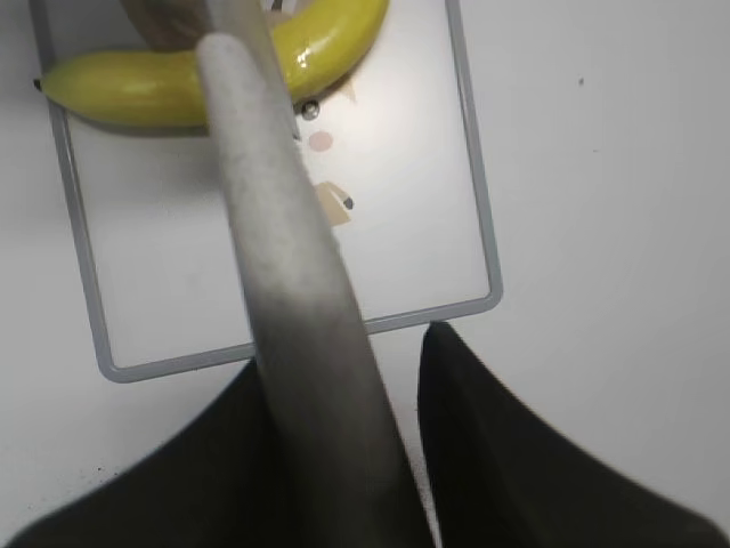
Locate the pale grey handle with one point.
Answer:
[285,250]

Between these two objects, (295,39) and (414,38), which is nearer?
(295,39)

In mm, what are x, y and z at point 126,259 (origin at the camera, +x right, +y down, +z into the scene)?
(-127, 3, 295)

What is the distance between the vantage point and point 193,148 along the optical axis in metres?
0.294

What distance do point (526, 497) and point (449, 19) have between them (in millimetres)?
286

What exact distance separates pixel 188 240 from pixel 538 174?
0.194m

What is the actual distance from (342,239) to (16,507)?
0.744 feet

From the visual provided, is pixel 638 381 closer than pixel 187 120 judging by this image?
No

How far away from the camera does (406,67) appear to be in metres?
0.300

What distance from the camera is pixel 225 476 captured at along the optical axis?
6.8 cm

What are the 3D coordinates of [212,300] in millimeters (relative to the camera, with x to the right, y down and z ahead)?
(-82, 25, 299)

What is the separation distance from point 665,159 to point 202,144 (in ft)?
0.835

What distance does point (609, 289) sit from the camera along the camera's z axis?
0.319 m

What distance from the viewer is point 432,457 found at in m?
0.106

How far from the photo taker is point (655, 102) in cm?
31.4

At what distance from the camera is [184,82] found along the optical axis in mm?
263

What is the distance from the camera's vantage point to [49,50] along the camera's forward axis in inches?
11.39

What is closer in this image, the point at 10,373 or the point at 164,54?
the point at 164,54
